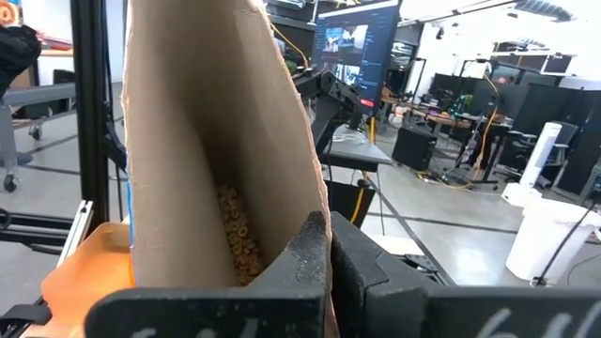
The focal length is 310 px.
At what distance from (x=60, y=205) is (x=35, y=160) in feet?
2.962

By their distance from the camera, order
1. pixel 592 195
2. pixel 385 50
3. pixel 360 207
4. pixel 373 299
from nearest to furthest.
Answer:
pixel 373 299 < pixel 385 50 < pixel 360 207 < pixel 592 195

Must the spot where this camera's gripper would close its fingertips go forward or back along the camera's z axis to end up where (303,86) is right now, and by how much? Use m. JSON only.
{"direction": "forward", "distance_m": 0.428}

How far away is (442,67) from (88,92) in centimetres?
543.8

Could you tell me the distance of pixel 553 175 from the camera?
4441 mm

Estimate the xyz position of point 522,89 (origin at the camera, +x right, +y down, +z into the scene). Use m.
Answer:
(2.907, -1.055, 3.892)

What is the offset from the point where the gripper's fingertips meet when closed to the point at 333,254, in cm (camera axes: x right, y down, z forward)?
(0.0, 0.5, -2.3)

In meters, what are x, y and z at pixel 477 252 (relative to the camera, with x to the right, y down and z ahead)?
(1.535, 0.694, 2.578)

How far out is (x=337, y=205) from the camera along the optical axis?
156.0 cm

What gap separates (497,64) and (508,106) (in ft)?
2.723

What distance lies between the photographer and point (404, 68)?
493.5 centimetres

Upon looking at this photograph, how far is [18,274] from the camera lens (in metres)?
1.554

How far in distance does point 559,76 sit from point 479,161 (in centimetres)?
166.5

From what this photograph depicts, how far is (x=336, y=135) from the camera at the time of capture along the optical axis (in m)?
1.272

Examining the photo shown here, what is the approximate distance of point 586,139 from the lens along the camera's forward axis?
13.216ft

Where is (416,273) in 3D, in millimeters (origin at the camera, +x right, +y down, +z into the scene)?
(25, 22, 64)

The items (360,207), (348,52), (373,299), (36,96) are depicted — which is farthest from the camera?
(36,96)

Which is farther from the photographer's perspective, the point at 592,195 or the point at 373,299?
the point at 592,195

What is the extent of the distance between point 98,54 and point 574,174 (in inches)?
216.17

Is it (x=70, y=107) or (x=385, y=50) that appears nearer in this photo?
(x=385, y=50)

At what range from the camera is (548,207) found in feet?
7.442

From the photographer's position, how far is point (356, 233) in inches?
3.37

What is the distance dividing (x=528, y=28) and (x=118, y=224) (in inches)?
228.23

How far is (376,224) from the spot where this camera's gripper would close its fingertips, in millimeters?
2732

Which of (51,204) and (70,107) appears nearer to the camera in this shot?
(51,204)

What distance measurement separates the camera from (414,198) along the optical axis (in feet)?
11.205

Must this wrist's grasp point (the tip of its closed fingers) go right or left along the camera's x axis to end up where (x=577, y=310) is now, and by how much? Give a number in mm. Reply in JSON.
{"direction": "right", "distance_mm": 22}
